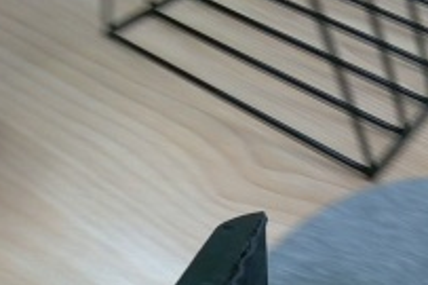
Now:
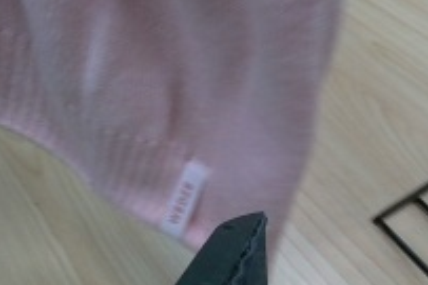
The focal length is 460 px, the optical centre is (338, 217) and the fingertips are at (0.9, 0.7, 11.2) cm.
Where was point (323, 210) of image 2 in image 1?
[34, 28]
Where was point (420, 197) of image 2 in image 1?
[160, 11]
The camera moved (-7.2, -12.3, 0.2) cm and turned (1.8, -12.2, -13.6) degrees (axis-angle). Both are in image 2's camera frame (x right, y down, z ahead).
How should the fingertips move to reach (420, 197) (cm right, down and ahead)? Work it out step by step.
Match in image 1: (160, 11)
Lens distortion: small
Corrected for the turn = (160, 11) rotated by (-1.8, 12.2, 13.6) degrees = (314, 14)
Parallax in y = 14 - 197 = -183 px
Pixels from centre = 14 - 217 = -203 px
Depth = (focal length * move down - pixels from centre * move ahead) / parallax = (460 * (-12.3) - (-203) * 0.2) / (-183) = (-5658 - (-40.6)) / (-183) = -5617.4 / (-183) = 30.7 cm
Right of the camera = (x - centre x) * depth / focal length = (420 - 338) * 30.7 / 460 = 5.5 cm
Down from the camera = (y - centre y) * depth / focal length = (197 - 217) * 30.7 / 460 = -1.3 cm
Offset = (right, down, depth) - fingertips = (5.5, -1.3, 30.7) - (0.9, 0.7, 11.2) = (4.6, -2.0, 19.5) cm
Would the fingertips close on that exact spot? no
